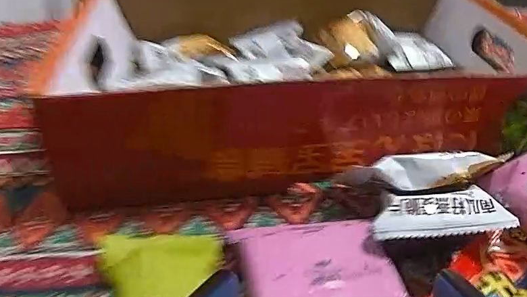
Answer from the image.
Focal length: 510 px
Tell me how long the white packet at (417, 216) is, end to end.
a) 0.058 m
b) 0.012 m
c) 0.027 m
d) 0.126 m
a) 0.058 m
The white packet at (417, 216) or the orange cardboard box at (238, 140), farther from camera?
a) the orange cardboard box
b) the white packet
a) the orange cardboard box
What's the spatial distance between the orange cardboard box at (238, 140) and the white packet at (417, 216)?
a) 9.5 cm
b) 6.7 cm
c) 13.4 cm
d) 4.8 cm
a) 9.5 cm
